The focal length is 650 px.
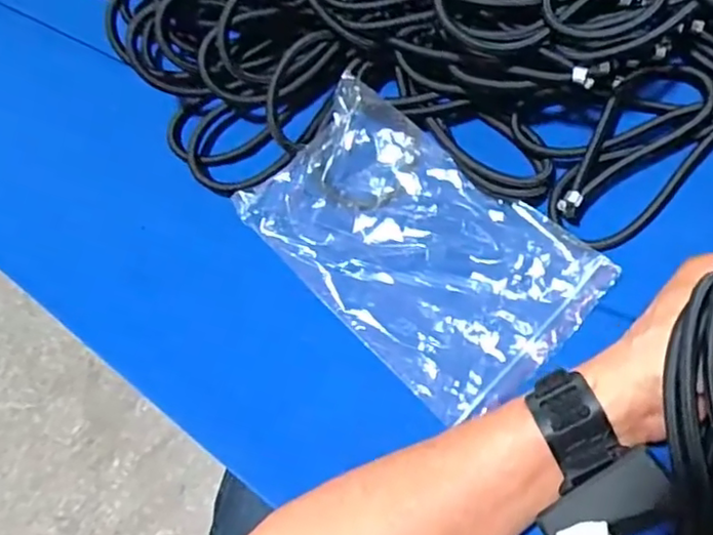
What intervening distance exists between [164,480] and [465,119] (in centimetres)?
87.3

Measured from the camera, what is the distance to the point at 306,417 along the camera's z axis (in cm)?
53.9

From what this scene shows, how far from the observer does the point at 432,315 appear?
433 mm

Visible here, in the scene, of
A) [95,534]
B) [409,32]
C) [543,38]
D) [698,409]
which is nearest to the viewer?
[698,409]

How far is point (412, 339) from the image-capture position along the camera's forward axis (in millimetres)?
426

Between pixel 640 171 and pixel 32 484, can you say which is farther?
pixel 32 484

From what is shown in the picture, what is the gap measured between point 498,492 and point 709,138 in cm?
30.6

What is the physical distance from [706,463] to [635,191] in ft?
0.676

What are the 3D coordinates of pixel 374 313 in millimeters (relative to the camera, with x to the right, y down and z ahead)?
(14, 30, 428)

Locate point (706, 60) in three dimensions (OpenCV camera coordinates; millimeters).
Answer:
(273, -161, 477)

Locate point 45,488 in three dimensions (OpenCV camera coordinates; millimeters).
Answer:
(-533, 382, 1186)

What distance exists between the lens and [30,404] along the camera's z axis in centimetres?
125.2

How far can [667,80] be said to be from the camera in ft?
1.606

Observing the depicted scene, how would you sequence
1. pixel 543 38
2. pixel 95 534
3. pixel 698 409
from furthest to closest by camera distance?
pixel 95 534 → pixel 543 38 → pixel 698 409

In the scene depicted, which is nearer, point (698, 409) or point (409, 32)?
point (698, 409)

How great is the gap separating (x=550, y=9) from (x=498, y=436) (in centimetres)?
28.9

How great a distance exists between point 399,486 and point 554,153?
266mm

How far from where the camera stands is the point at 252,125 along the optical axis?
541mm

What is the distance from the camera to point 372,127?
484mm

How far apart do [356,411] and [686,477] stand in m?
0.289

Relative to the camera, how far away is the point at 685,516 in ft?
1.085

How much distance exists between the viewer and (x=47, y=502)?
1190 millimetres

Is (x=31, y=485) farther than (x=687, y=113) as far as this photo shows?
Yes
